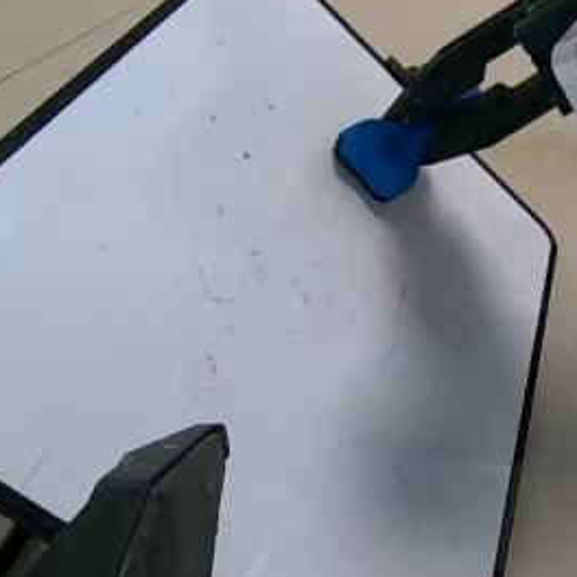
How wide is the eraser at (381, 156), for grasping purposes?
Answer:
3.5 centimeters
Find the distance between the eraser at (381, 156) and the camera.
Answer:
33.6 centimeters
